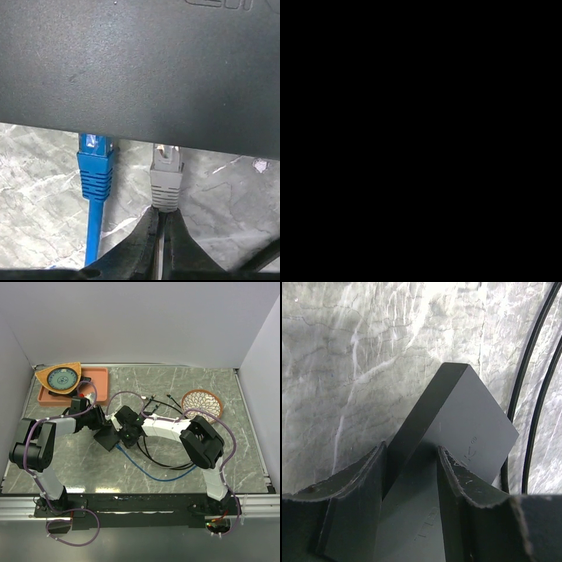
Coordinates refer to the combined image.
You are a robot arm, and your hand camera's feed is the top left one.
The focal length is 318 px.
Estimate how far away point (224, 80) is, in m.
0.101
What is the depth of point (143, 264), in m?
0.082
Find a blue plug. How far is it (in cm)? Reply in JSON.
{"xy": [95, 166], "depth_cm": 13.1}
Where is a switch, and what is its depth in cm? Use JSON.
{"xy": [185, 66], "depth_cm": 10.0}
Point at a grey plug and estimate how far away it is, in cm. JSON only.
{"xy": [167, 178], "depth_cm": 12.9}
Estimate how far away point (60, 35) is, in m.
0.099
